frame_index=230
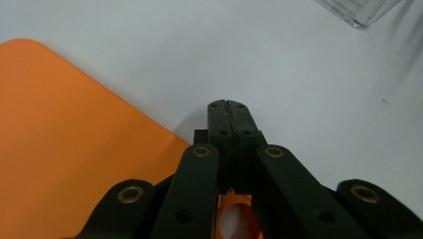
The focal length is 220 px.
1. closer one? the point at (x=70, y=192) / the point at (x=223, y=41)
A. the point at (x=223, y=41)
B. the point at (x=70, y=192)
B.
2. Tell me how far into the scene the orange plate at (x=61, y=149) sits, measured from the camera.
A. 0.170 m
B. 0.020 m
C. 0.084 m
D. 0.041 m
C.
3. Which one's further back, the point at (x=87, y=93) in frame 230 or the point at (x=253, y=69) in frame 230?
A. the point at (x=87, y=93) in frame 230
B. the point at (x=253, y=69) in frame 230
B.
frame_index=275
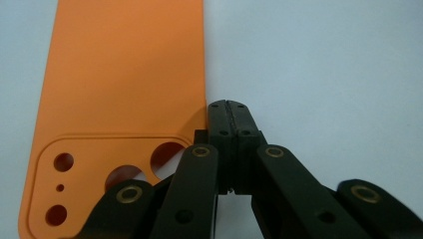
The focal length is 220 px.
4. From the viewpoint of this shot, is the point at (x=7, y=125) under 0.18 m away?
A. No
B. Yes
B.
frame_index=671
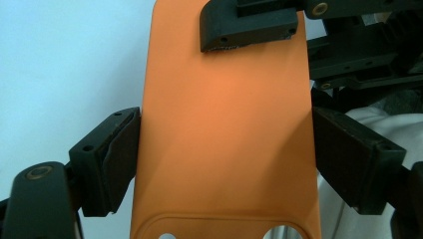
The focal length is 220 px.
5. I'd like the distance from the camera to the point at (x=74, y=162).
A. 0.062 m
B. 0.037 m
A.
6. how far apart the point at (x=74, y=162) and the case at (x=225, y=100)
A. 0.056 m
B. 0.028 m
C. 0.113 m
A.
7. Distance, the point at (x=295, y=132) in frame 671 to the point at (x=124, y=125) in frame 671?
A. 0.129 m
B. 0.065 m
B.
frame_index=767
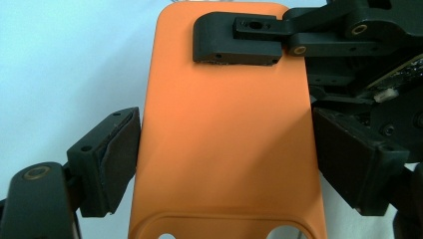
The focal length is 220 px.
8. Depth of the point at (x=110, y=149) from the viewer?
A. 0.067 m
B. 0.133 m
A.
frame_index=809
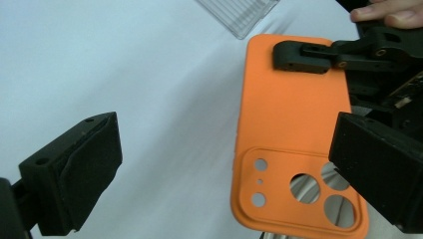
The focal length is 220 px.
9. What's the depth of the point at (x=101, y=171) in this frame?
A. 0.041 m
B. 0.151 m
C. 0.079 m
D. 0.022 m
C.
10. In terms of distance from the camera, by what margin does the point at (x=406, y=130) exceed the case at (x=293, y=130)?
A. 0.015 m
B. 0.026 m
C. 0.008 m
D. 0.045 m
B.
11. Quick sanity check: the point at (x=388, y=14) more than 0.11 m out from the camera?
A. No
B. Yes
B.
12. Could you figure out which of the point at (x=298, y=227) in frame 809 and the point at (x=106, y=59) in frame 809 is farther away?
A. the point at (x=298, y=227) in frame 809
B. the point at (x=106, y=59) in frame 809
B.
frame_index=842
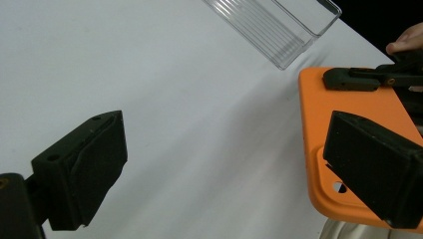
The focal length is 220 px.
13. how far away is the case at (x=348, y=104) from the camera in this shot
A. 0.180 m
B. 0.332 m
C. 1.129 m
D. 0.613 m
A.
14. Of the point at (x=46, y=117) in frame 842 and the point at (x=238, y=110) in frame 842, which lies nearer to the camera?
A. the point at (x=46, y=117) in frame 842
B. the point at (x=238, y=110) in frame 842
A.
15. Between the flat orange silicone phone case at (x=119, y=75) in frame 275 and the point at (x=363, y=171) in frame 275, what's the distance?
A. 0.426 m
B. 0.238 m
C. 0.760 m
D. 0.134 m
D.
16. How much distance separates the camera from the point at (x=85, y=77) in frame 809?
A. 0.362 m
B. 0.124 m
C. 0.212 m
C.
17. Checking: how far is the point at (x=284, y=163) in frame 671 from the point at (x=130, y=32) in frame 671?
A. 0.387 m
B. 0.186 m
B.
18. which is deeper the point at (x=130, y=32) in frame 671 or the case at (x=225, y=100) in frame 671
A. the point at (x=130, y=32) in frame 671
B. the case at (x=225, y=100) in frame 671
A.
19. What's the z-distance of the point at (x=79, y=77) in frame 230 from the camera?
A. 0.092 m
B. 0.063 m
A.
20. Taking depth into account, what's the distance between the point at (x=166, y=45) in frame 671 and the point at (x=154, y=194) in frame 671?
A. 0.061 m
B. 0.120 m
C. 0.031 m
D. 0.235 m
A.
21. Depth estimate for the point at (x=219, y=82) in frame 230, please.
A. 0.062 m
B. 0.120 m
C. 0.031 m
B.
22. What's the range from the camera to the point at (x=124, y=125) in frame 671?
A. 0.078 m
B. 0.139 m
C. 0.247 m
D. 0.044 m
A.
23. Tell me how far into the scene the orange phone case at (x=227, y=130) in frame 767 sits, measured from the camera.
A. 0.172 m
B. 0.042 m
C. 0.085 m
C.
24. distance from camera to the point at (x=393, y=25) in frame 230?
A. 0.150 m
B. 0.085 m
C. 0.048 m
A.
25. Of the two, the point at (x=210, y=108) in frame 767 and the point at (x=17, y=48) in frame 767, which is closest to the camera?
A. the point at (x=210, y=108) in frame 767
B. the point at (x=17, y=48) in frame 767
A.
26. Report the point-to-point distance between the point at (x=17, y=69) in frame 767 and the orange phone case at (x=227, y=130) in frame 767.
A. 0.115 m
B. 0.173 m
B.
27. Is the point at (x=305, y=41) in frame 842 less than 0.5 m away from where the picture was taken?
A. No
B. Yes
B.
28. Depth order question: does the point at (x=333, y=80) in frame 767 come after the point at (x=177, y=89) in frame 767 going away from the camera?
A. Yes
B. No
A.
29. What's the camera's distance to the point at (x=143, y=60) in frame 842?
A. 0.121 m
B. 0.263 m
B.
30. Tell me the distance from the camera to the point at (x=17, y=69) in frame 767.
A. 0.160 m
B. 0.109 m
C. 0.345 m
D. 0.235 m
A.
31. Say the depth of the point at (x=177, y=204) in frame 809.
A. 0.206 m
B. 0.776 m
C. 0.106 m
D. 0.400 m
A.
